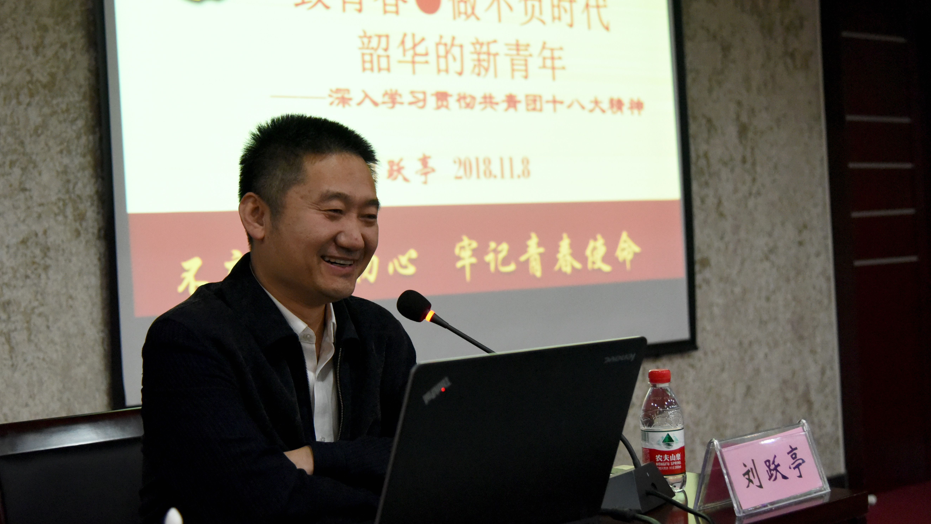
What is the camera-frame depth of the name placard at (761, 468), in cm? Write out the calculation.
Edge pixels: (694, 506), (826, 478)
Physical span across the view ≈ 18.3 cm
Apparent span = √((826 - 694)² + (506 - 478)²) = 135 px
Focal length ≈ 1420 px
Distance = focal length × physical span / apparent span = 1420 × 18.3 / 135 = 192.5 cm
